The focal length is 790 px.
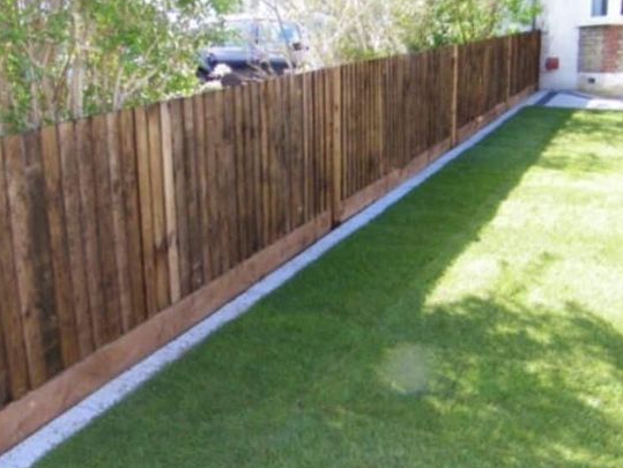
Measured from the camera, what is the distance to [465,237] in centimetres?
616

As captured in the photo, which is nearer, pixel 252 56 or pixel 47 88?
pixel 47 88

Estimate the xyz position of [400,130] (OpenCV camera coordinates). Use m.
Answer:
(0.88, -1.03, 7.91)

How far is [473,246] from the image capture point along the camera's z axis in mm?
5931

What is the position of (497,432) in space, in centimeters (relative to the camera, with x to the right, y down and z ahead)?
(80, 85, 339)

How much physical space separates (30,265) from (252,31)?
23.1 ft

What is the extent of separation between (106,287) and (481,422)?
187cm

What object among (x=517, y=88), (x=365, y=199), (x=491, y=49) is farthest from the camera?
(x=517, y=88)

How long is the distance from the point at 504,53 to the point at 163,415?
34.3 ft

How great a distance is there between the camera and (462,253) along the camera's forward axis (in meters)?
5.77

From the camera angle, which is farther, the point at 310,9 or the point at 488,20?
the point at 488,20

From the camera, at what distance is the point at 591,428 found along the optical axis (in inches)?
135

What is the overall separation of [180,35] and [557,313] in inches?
116

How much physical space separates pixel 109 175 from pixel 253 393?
1.26 meters

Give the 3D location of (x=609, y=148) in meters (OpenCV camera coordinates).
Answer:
(3.66, -1.05, 9.84)

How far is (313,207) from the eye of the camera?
6071 millimetres

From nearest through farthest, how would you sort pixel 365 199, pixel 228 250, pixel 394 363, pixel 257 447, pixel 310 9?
pixel 257 447 → pixel 394 363 → pixel 228 250 → pixel 365 199 → pixel 310 9

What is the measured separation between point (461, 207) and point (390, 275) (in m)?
1.97

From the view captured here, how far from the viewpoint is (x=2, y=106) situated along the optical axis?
4334 mm

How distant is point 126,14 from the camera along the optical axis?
470 centimetres

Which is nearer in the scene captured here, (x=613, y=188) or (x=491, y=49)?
(x=613, y=188)

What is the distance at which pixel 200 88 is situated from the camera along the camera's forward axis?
658 centimetres

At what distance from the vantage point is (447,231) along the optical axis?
20.7ft
